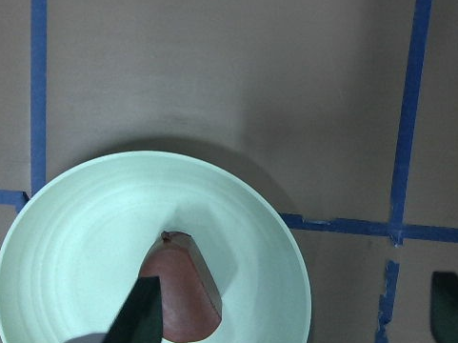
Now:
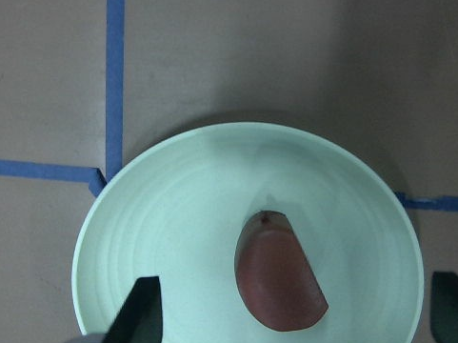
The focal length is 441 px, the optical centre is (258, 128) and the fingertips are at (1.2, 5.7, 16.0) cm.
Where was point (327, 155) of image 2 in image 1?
[223, 182]
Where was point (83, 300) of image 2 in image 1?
[5, 315]
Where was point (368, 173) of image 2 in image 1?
[259, 199]
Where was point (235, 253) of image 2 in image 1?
[139, 270]
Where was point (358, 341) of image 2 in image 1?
out of view
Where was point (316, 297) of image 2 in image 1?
[209, 311]
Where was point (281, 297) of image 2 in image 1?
[178, 311]
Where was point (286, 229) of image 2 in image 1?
[183, 248]
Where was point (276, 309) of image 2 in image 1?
[174, 322]
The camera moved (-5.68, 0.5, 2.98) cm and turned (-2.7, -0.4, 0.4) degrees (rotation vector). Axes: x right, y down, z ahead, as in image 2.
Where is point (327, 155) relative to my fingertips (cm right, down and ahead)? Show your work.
Match in image 1: (223, 182)
Lens distortion: small
With the camera's turn undone = (223, 182) rotated by (2.7, 0.4, -0.4) degrees = (227, 161)
Shift in x = 227 - 327 = -100 px
Pixels from centre = 227 - 258 = -31 px
Depth = (focal length * move right - pixels from centre * move ahead) / shift = (441 * (-5.68) - (-31) * 2.98) / (-100) = (-2504.88 - (-92.38)) / (-100) = -2412.5 / (-100) = 24.1 cm
Right of the camera = (x - centre x) * depth / focal length = (327 - 258) * 24.1 / 441 = 3.8 cm
Down from the camera = (y - centre y) * depth / focal length = (155 - 128) * 24.1 / 441 = 1.5 cm
From the fingertips = (right, down, depth) - fingertips = (3.8, 1.5, 24.1) - (1.2, 5.7, 16.0) = (2.6, -4.2, 8.1) cm
Would closing now pinch that exact spot? no
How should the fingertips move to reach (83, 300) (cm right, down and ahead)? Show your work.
Match in image 1: (5, 315)
Lens distortion: small
With the camera's turn undone = (5, 315) rotated by (2.7, 0.4, -0.4) degrees = (15, 292)
Shift in x = 15 - 83 = -68 px
Pixels from centre = 15 - 258 = -243 px
Depth = (focal length * move right - pixels from centre * move ahead) / shift = (441 * (-5.68) - (-243) * 2.98) / (-68) = (-2504.88 - (-724.14)) / (-68) = -1780.74 / (-68) = 26.2 cm
Right of the camera = (x - centre x) * depth / focal length = (83 - 258) * 26.2 / 441 = -10.4 cm
Down from the camera = (y - centre y) * depth / focal length = (300 - 128) * 26.2 / 441 = 10.2 cm
From the fingertips = (right, down, depth) - fingertips = (-10.4, 10.2, 26.2) - (1.2, 5.7, 16.0) = (-11.6, 4.5, 10.2) cm
Would closing now pinch that exact spot? no
